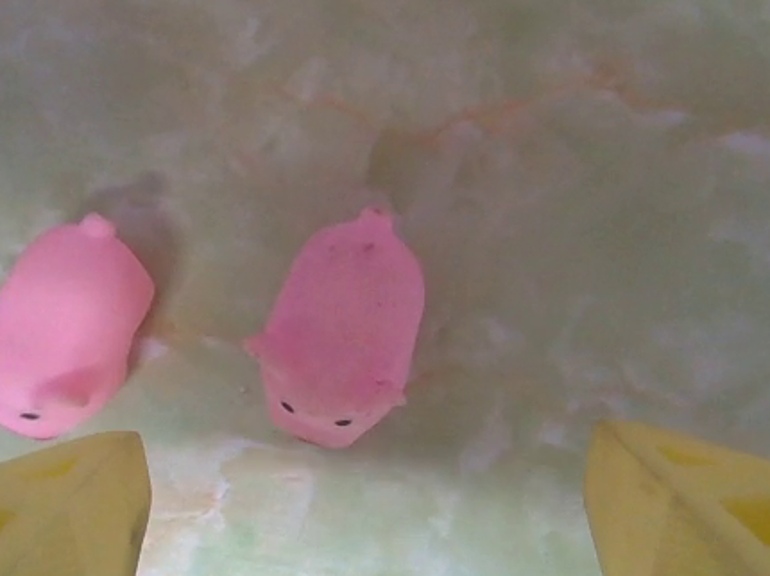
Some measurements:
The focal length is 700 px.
With respect to the fingers, the pink pig toy at pixel x=45, y=356 is located on the left.
The depth of the pink pig toy at pixel x=45, y=356 is 138 millimetres.
